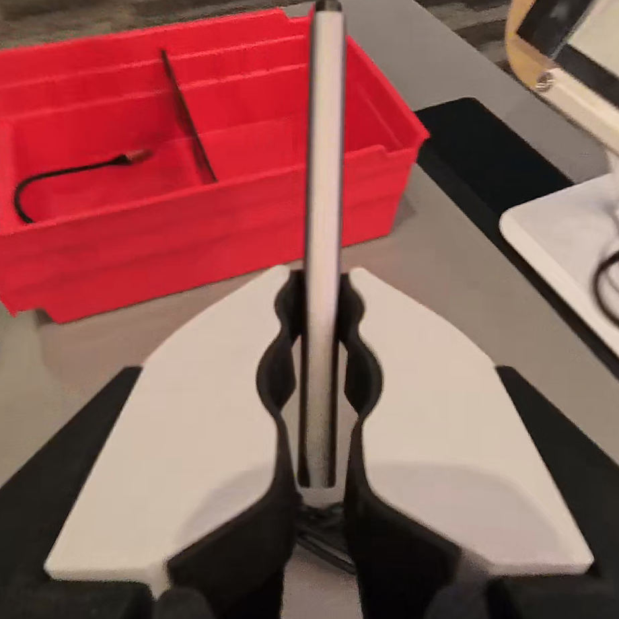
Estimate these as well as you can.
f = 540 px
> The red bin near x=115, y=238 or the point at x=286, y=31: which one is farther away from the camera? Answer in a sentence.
Given the red bin near x=115, y=238 and the point at x=286, y=31, the farther one from the lens is the point at x=286, y=31.
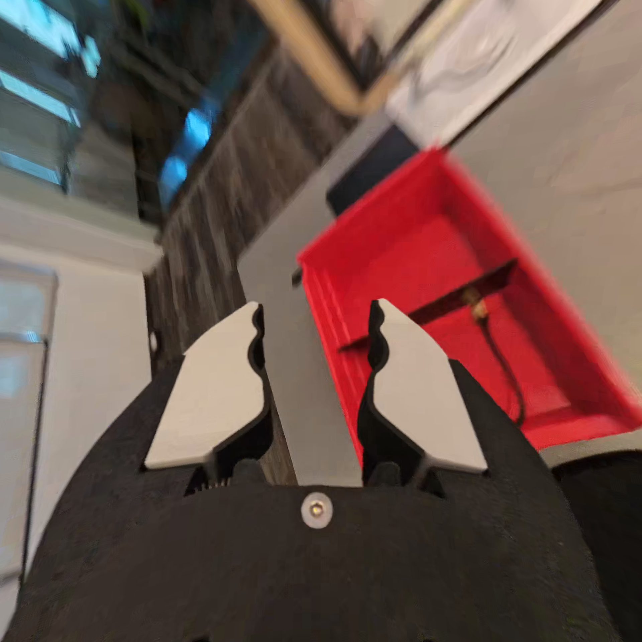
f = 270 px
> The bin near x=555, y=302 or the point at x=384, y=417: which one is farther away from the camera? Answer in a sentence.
Given the bin near x=555, y=302 and the point at x=384, y=417, the farther one from the lens is the bin near x=555, y=302.
